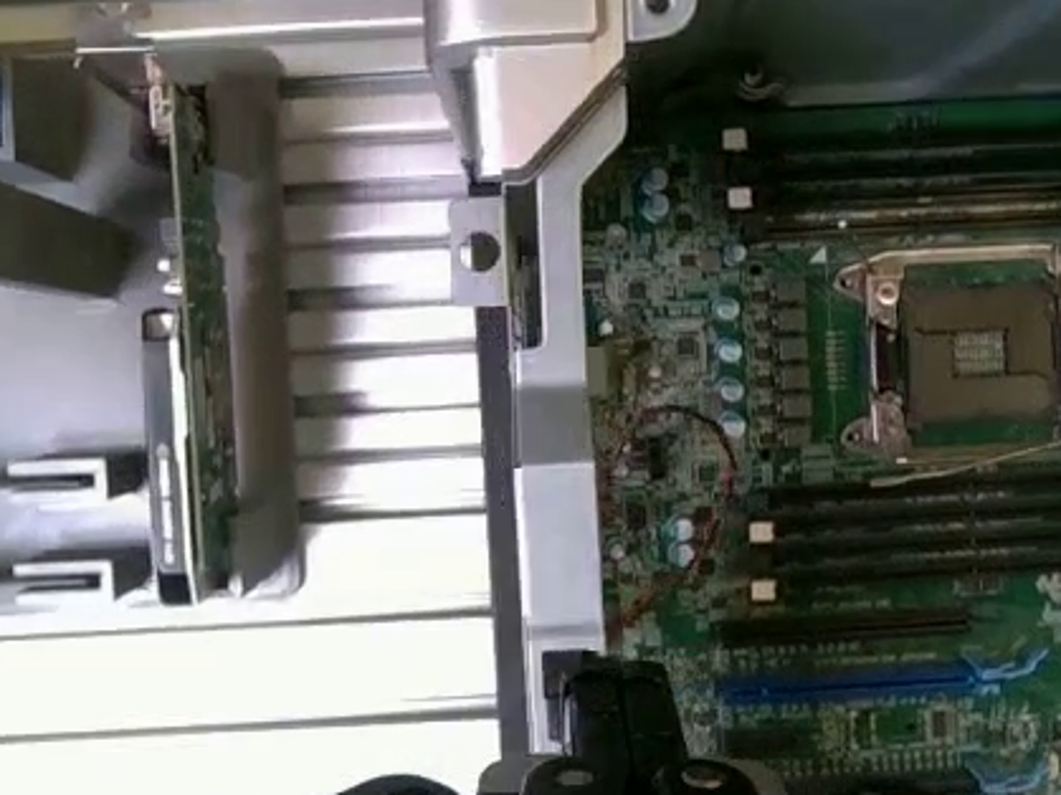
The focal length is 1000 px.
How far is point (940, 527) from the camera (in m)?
0.36
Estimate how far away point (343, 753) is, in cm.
38.3
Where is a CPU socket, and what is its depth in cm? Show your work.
Position in the image: (978, 330)
Edge pixels: (967, 250), (973, 455)
Span in pixels = √((973 − 967)² + (455 − 250)²) = 205 px
Physical span ≈ 7.4 cm
Distance from the camera = focal length × physical span ÷ span in pixels = 1000 × 7.4 ÷ 205 = 36.1 cm
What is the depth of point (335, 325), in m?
0.38
